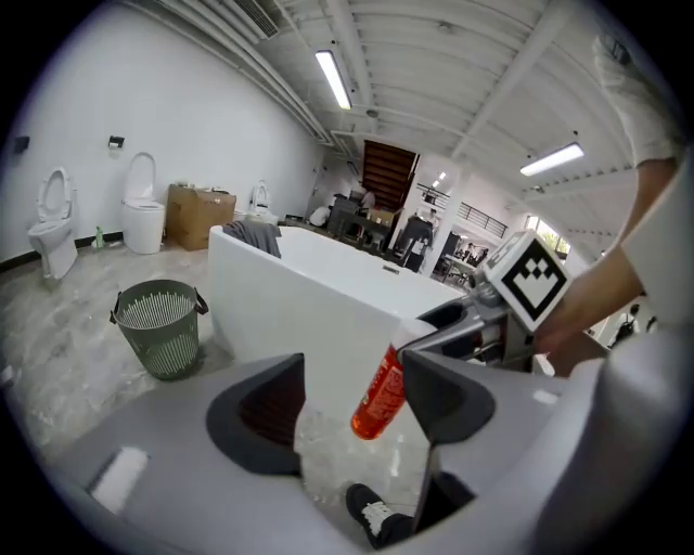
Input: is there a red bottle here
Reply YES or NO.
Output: YES
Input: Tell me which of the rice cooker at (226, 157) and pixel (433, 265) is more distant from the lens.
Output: No rice cooker visible
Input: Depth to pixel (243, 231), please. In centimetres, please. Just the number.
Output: 64.1
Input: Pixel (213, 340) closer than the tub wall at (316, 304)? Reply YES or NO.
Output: NO
